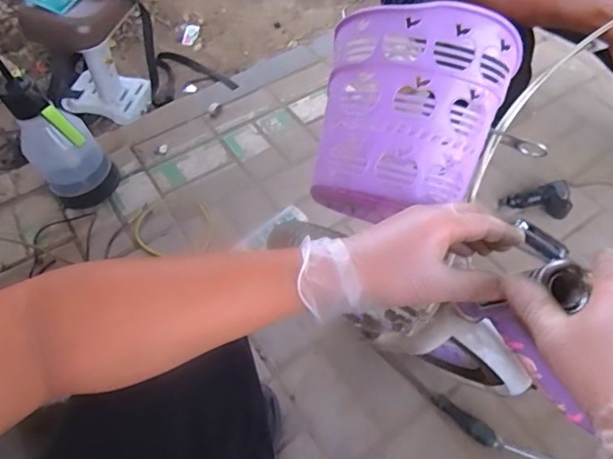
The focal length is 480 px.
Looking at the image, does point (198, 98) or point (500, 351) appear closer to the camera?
point (500, 351)

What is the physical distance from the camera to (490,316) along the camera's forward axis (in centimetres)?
42.9

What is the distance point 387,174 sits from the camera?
41.1 centimetres

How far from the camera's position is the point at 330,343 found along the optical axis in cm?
87.6

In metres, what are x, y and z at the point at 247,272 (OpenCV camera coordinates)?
(-0.042, 0.031, 0.342)

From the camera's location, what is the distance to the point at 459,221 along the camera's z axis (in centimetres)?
34.2

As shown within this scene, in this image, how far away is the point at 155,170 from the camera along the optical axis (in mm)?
1145

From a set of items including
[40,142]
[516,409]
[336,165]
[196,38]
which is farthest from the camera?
[196,38]

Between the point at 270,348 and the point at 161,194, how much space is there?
470mm

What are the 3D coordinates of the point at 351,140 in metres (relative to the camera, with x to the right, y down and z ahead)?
(0.040, -0.079, 0.424)

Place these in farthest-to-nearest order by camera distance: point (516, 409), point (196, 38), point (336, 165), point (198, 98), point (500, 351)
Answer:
point (196, 38) → point (198, 98) → point (516, 409) → point (500, 351) → point (336, 165)

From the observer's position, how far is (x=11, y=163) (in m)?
1.20

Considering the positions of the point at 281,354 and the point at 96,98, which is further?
the point at 96,98

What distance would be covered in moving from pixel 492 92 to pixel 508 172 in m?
0.72

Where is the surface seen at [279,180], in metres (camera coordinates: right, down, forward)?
(-0.064, -0.118, 1.152)

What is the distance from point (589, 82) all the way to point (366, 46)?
1.13 meters

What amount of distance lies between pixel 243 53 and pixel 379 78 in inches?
43.83

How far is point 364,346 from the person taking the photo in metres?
0.87

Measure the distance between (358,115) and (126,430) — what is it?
362 millimetres

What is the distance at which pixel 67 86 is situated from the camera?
1308mm

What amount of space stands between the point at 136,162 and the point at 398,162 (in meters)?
0.90

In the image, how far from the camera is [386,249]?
34.6 centimetres

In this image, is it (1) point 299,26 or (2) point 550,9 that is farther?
(1) point 299,26
